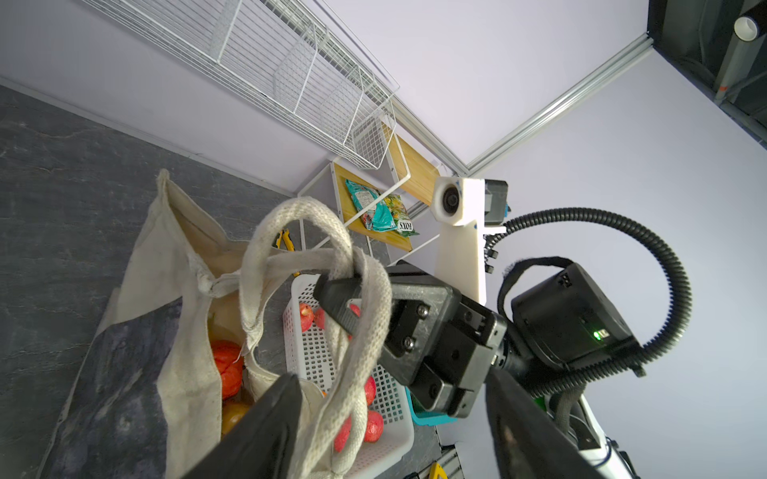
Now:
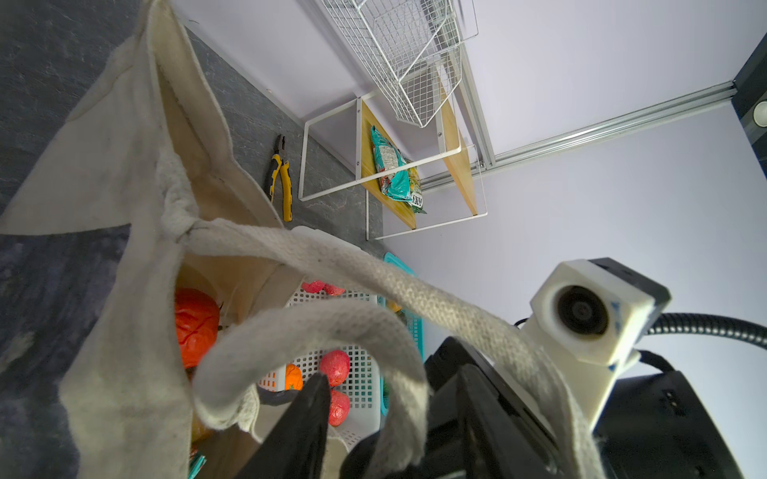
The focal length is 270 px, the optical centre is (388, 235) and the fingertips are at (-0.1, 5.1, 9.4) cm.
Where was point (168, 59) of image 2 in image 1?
[178, 203]
